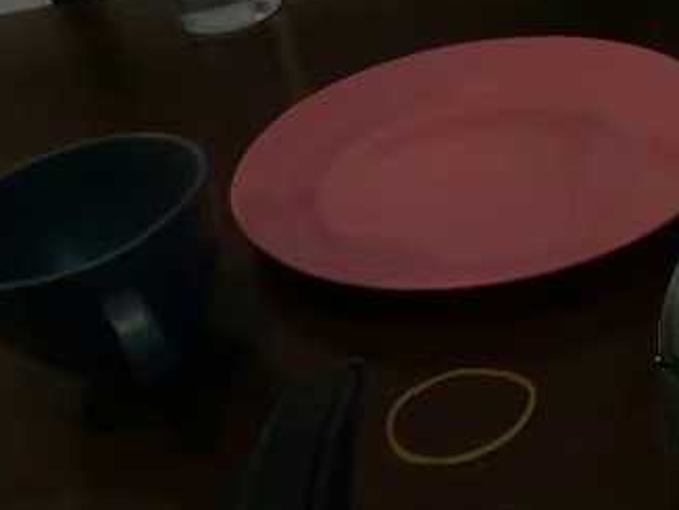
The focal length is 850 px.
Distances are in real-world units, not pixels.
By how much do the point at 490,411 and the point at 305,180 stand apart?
6.28 inches

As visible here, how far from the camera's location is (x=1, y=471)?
28.9 cm

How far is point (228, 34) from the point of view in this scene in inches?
24.15

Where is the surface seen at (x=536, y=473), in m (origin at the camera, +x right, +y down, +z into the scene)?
(0.055, 0.061, 0.229)

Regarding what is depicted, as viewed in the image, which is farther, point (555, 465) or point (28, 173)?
point (28, 173)

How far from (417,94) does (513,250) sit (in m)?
0.144

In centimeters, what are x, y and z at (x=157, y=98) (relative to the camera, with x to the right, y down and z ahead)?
(-11.4, -9.8, 55.1)

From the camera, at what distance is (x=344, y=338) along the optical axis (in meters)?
0.298

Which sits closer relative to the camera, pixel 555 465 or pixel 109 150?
pixel 555 465

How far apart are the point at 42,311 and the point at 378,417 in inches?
4.14

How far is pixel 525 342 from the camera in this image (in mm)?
270

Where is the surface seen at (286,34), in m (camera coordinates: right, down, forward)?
(-0.035, -0.150, 0.588)

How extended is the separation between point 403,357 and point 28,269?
0.463 ft

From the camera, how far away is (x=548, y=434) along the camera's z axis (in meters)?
0.239

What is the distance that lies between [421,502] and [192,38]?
1.563ft

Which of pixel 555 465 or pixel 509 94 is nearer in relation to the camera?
pixel 555 465

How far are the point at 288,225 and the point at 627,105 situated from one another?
0.515 feet

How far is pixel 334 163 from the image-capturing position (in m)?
0.388

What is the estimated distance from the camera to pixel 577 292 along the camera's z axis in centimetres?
28.4

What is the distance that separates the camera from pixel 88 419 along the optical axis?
0.298 meters

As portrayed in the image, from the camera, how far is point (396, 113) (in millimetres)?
411
